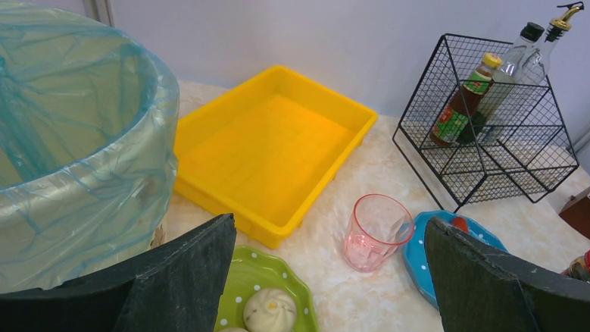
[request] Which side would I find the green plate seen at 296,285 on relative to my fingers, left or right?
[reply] left
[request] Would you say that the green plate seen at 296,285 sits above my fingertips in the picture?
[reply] no
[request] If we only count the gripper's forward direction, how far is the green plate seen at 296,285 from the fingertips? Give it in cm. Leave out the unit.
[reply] 8.4
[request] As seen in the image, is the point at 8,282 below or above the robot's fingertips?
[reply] below
